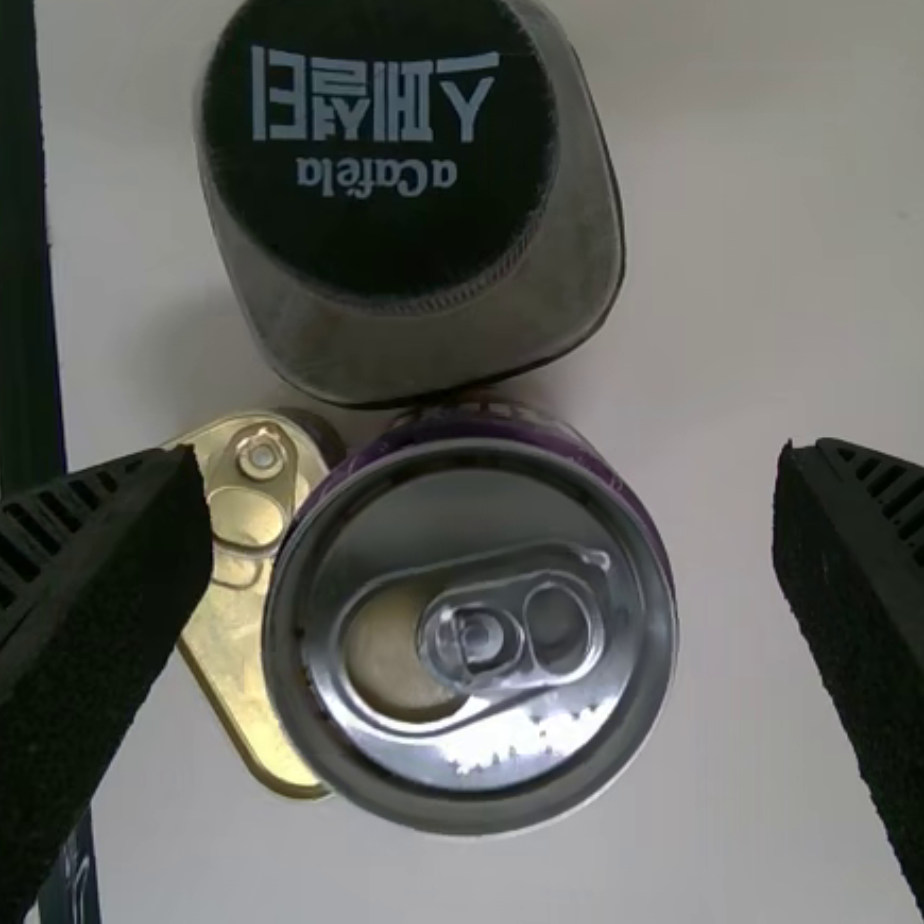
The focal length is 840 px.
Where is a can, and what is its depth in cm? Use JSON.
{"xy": [472, 614], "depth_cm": 11.0}
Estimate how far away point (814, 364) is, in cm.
26.7
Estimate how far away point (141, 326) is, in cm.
24.8
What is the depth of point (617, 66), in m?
0.25
